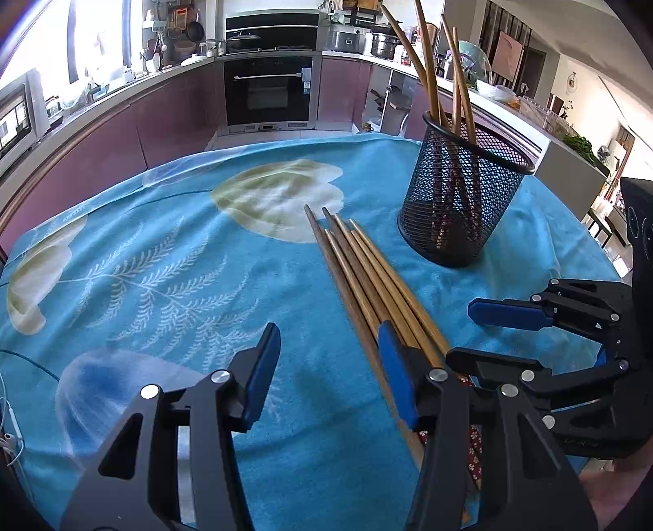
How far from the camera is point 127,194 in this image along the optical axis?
0.200 m

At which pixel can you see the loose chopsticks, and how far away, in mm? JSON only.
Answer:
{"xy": [359, 270], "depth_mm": 169}

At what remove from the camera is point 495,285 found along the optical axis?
0.569 ft

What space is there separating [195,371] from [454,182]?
192mm

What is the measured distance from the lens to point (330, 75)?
1714 mm

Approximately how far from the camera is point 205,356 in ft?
0.401

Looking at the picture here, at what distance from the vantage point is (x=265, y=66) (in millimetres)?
1561

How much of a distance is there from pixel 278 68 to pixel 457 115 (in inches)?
84.66

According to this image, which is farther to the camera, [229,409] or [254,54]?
[254,54]

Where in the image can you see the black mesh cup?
(461, 200)

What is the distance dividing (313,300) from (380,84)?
1906 millimetres

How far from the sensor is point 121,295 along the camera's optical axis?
0.135 meters

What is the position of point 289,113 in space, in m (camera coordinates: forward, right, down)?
(1.961, -0.351, -1.359)

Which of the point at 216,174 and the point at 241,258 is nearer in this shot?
the point at 241,258

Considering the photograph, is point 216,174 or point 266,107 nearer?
point 216,174

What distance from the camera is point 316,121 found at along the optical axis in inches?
81.15

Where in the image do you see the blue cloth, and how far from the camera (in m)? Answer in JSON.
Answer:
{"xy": [163, 266], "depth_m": 0.156}

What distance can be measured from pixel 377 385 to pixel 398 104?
1670mm

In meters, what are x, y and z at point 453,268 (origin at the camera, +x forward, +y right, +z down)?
(0.182, 0.098, 0.004)

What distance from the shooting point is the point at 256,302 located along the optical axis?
14.8 centimetres
